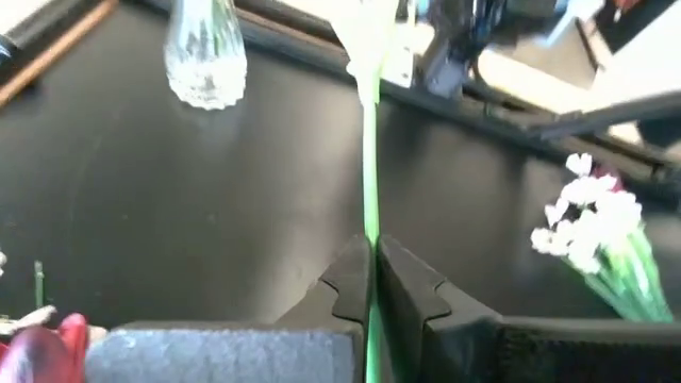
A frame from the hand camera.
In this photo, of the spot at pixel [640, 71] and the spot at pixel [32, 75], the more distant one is the spot at pixel [640, 71].
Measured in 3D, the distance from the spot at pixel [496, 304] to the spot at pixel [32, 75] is 42.8 cm.
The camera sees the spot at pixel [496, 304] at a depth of 29.2 cm.
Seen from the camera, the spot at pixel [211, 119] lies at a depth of 30.9 cm.
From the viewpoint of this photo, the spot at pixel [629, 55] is 229.3 cm away.
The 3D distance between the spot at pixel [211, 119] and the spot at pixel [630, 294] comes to 42.5 cm.
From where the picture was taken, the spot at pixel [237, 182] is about 28.3 cm away.
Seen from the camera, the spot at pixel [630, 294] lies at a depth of 32.5 cm.
